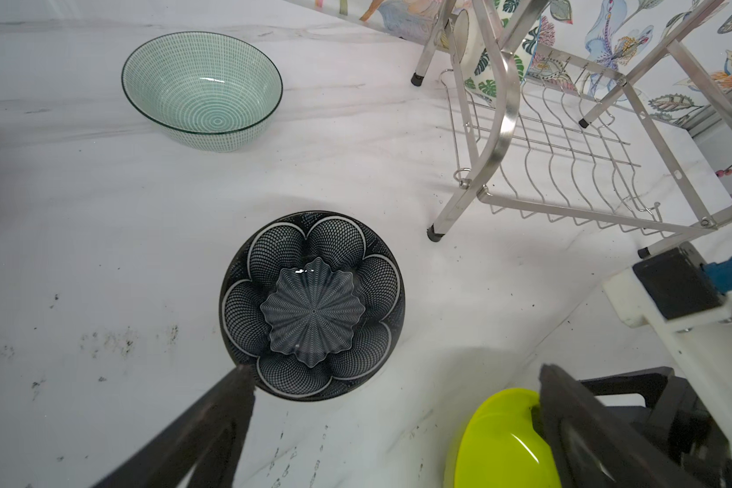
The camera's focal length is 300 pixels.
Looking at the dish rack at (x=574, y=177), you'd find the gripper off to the left in this shot.
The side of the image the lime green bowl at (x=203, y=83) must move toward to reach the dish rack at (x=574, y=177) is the right.
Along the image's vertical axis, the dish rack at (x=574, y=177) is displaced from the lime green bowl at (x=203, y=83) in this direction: down.
